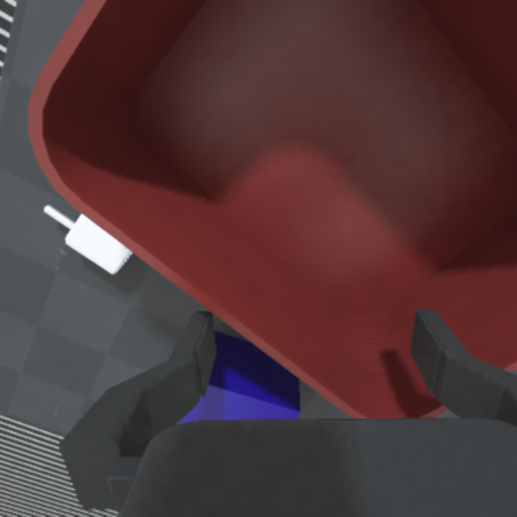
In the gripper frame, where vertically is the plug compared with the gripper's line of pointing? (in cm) Up by 1.8 cm
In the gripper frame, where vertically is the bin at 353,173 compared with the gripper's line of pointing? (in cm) Up by 5.0 cm
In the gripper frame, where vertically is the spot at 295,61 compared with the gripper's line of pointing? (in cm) Up by 10.0 cm
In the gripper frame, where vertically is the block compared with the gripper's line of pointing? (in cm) Down by 6.5 cm
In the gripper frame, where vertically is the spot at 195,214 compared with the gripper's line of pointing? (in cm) Up by 3.7 cm
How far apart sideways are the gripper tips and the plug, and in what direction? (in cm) Left by 10.9 cm
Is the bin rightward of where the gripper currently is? Yes
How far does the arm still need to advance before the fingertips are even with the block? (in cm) 3.9 cm
